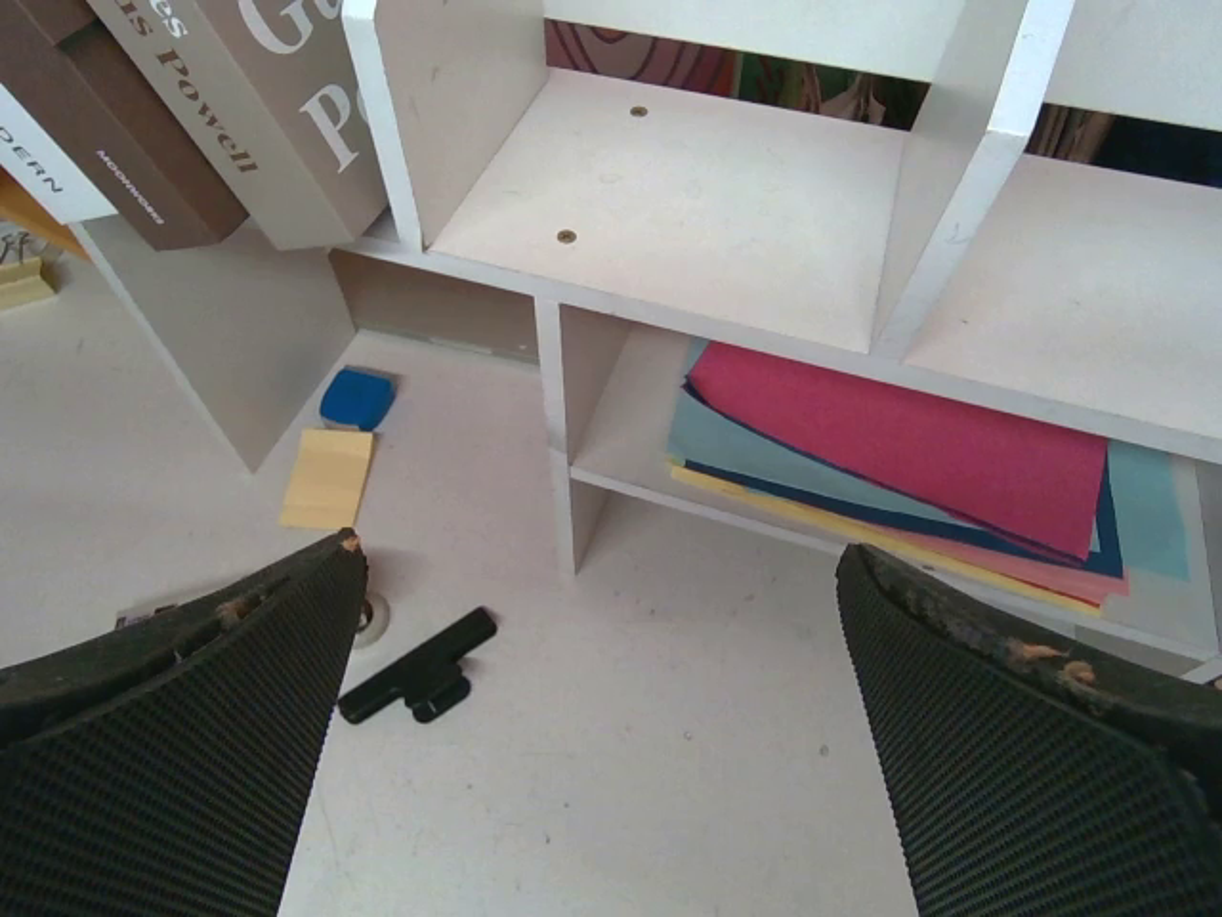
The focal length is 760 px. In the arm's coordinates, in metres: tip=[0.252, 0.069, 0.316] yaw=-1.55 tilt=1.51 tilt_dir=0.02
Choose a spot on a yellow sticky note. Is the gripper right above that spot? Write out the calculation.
Yellow sticky note: at (333, 457)
Going straight down, the gripper lands at: (606, 847)
Offset right in the image ≈ -0.195 m
Offset up in the image ≈ 0.246 m
Image right, in the arm's axes = (cos(yaw), sin(yaw)) = (cos(-1.55), sin(-1.55)) = (0.021, -1.000)
Image up, in the arm's axes = (-sin(yaw), cos(yaw)) = (1.000, 0.021)
Move = offset right × image right + offset up × image up = -0.195 × (0.021, -1.000) + 0.246 × (1.000, 0.021) = (0.242, 0.200) m
New position = tip + move = (0.252, 0.069) + (0.242, 0.200) = (0.494, 0.269) m
Distance to move = √(0.242² + 0.200²) = 0.314 m
Lined up (within 0.02 m)? 0.314 ≥ 0.02, so no
